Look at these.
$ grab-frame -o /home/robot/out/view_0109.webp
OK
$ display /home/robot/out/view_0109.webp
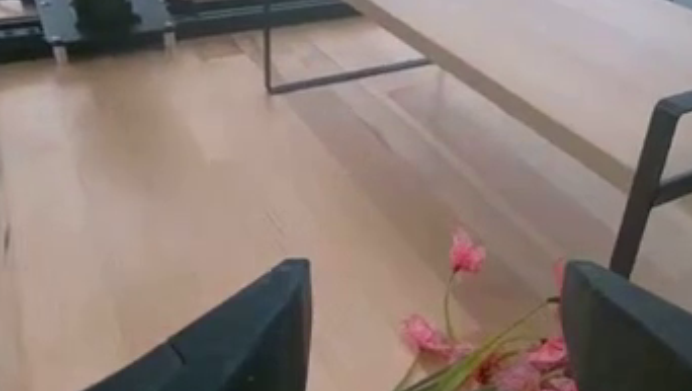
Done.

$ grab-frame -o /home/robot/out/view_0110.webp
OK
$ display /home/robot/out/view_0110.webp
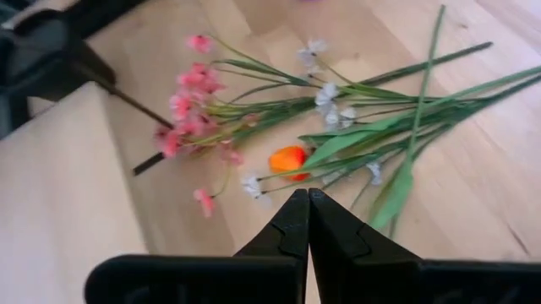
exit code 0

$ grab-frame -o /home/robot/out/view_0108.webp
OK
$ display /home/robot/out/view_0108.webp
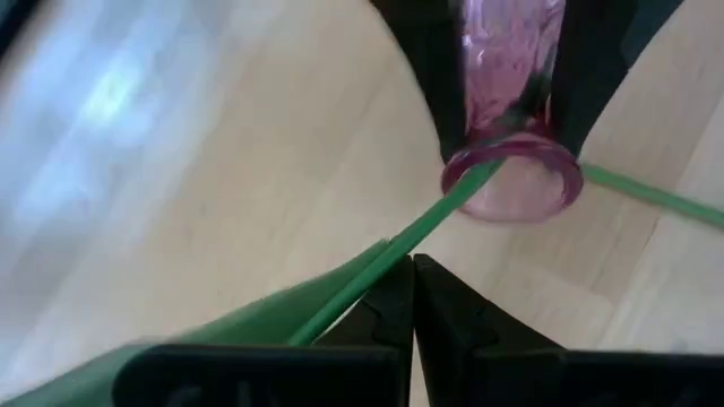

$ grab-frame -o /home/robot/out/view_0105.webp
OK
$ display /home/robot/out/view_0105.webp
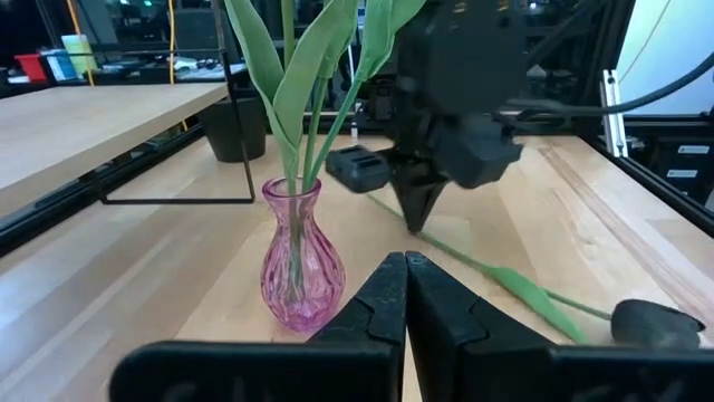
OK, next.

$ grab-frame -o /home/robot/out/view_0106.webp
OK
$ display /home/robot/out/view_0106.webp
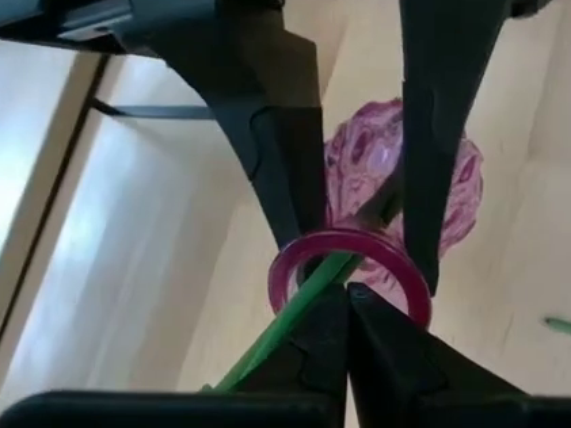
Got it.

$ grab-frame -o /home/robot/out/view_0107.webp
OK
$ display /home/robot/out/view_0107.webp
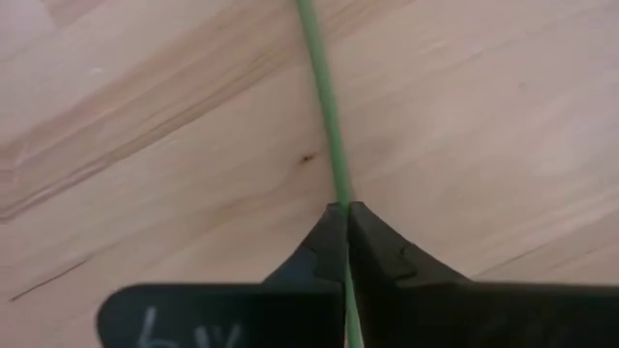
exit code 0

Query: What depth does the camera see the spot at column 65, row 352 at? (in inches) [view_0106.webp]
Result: 15.3 inches.
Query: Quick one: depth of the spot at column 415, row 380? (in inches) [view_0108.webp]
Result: 6.2 inches.
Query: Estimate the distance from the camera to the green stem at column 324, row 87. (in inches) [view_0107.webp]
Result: 3.8 inches.
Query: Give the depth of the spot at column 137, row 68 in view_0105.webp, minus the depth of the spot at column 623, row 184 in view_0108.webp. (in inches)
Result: 75.3 inches.
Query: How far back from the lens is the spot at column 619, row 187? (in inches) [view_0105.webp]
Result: 18.3 inches.
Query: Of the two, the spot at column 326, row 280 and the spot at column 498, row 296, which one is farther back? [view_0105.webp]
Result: The spot at column 498, row 296.
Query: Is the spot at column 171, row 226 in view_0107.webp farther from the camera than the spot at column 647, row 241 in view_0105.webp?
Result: No.
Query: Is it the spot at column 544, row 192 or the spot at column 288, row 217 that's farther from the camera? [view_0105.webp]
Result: The spot at column 544, row 192.
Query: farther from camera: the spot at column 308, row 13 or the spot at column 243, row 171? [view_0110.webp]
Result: The spot at column 308, row 13.
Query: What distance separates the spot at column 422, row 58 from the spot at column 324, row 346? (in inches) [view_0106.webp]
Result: 2.3 inches.
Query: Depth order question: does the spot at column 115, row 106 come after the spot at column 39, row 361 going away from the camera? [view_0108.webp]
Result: Yes.
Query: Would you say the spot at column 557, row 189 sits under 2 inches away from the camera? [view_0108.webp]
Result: No.
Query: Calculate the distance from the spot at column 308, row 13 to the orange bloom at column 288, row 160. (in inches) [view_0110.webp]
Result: 8.7 inches.
